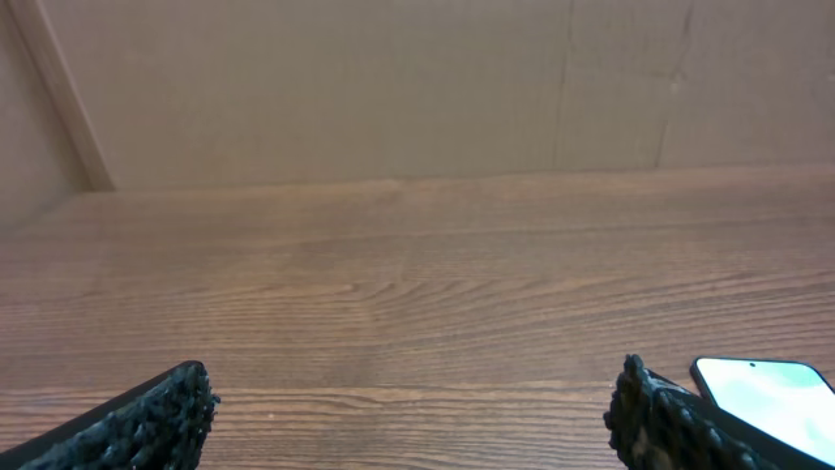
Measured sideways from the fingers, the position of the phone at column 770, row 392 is 8.8 inches to the right.
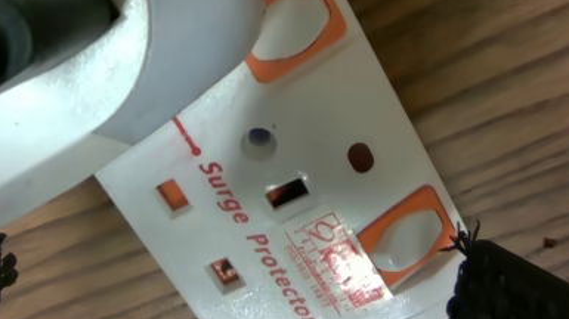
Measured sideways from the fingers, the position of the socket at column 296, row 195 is 0.6 inches to the right.
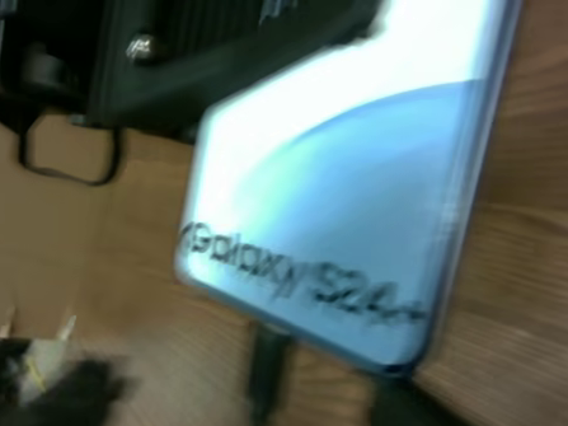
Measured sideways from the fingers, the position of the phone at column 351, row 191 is 0.9 inches to the right.
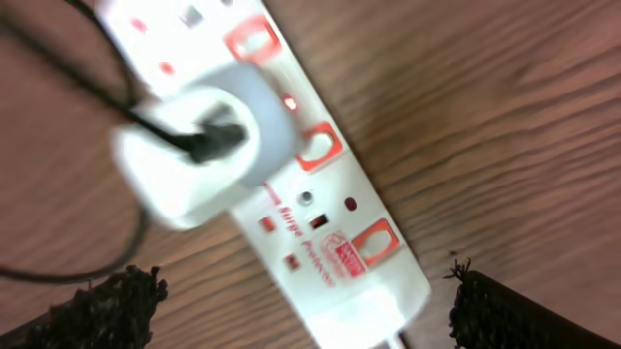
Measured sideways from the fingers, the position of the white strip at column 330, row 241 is 0.4 inches to the right.
